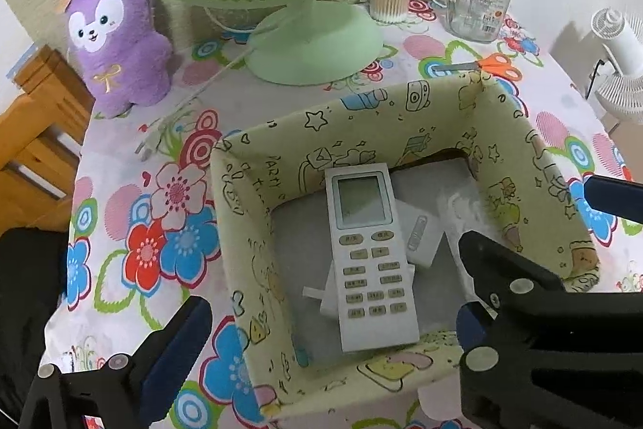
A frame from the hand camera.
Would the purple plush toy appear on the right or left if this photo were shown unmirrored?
left
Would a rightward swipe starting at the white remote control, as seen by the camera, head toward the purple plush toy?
no
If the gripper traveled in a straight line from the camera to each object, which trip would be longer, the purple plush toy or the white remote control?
the purple plush toy
